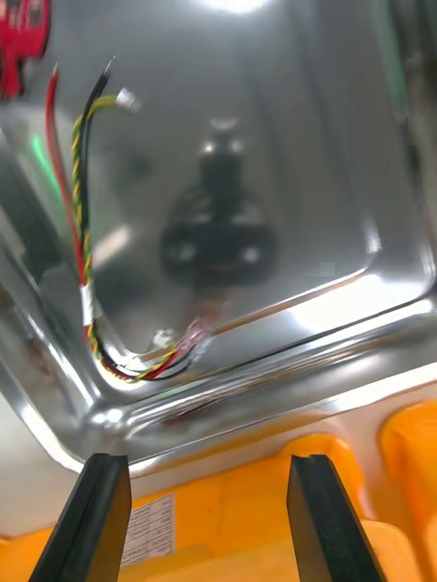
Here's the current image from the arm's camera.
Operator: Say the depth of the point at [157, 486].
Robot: Roughly 24.4 cm from the viewpoint.
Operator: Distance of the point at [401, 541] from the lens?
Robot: Depth: 16.3 cm.
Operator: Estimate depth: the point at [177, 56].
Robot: That's 15.8 cm.
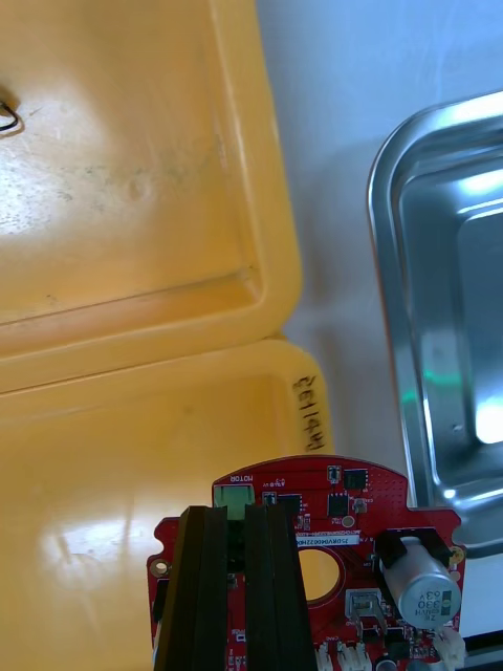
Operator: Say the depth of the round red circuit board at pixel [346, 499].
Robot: Roughly 12.6 cm from the viewpoint.
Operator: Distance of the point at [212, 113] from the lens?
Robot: Depth: 20.7 cm.
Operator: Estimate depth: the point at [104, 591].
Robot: That's 27.8 cm.
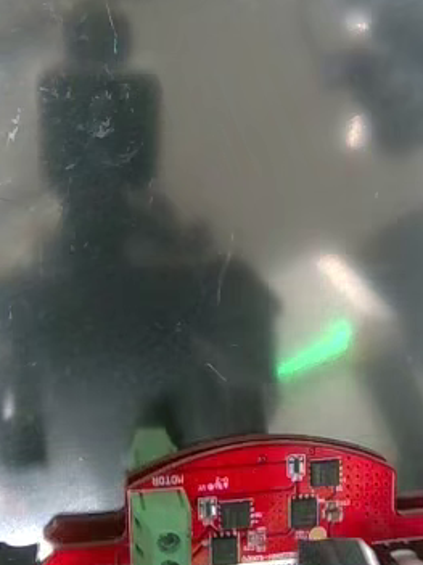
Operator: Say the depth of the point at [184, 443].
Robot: Roughly 12.3 cm from the viewpoint.
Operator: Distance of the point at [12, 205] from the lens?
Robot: Depth: 10.5 cm.
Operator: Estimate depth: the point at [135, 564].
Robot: That's 11.6 cm.
